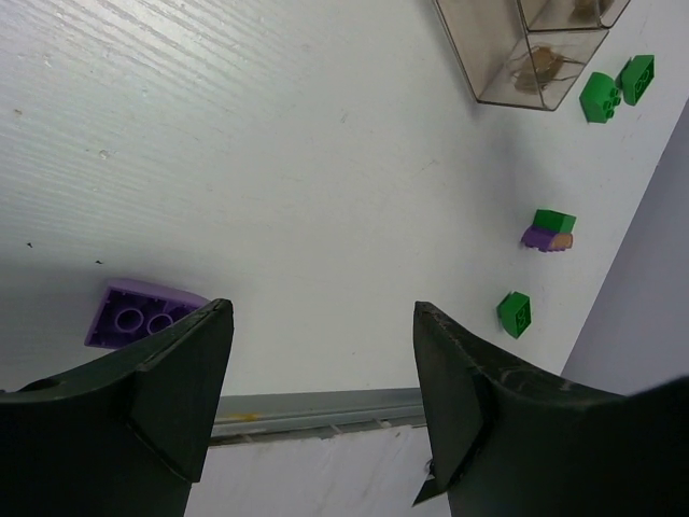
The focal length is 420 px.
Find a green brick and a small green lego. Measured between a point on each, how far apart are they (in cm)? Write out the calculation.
Green brick: pixel (549, 220), depth: about 46.9 cm
Small green lego: pixel (599, 97), depth: about 44.7 cm
Difference across the image: about 13.6 cm
Depth difference = 46.9 - 44.7 = 2.2 cm
Distance = sqrt(difference across the image^2 + depth difference^2) = sqrt(13.6^2 + 2.2^2) = 13.8 cm
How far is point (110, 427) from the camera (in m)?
0.072
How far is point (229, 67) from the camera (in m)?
0.216
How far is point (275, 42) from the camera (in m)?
0.226
